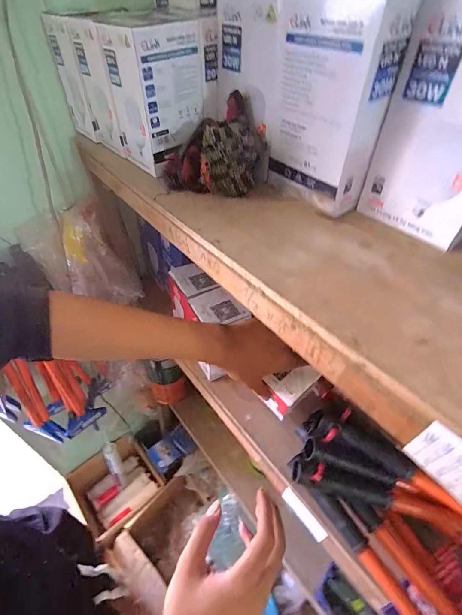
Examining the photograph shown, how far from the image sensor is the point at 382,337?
23.6 cm

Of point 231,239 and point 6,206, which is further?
point 6,206

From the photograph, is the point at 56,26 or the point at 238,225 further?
the point at 56,26

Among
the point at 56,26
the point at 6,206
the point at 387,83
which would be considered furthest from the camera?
the point at 6,206

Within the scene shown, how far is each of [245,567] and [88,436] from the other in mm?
987

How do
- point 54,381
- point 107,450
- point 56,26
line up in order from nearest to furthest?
1. point 56,26
2. point 54,381
3. point 107,450

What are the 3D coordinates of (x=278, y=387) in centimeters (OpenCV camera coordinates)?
(6.4, 11.0, 45.0)

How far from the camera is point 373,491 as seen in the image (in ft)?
1.391

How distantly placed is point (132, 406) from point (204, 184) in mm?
839

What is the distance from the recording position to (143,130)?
1.225 ft

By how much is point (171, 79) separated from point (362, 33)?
0.673 feet

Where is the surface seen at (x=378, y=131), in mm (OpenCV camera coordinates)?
(140, -170, 309)

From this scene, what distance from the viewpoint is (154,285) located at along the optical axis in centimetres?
75.7

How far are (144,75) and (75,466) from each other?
122.0 cm

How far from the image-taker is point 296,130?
0.333m

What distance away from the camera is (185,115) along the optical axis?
38.8 cm

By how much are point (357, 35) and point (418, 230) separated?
0.182 metres

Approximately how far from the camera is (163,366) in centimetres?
78.7

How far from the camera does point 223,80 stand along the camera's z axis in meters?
0.386

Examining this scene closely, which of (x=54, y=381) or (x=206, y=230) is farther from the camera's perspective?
(x=54, y=381)

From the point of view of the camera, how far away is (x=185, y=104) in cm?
37.9

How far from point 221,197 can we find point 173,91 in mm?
135

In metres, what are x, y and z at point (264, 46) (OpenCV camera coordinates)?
(0.033, -0.267, 0.319)
